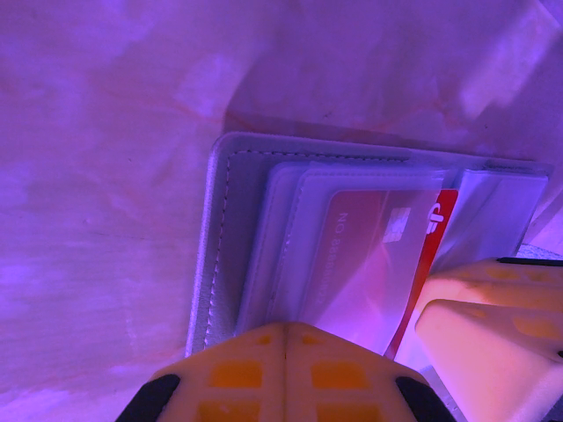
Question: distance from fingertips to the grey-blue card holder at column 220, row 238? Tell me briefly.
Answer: 3.2 centimeters.

